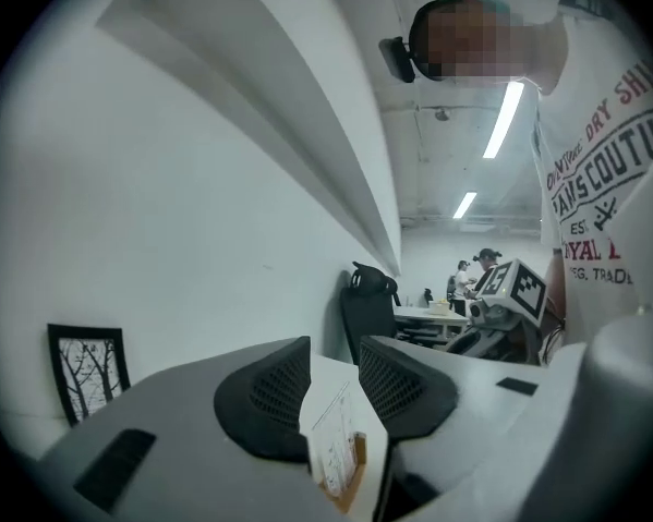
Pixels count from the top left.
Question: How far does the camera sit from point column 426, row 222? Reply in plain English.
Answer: Looks like 14.1 feet.

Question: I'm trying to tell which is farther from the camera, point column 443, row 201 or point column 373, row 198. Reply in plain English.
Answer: That would be point column 443, row 201.

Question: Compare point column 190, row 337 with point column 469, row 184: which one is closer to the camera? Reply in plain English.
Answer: Should be point column 190, row 337.

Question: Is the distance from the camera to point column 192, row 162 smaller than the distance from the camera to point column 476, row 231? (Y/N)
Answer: Y

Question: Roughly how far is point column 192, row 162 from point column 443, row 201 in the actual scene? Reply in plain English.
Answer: ~14.2 feet

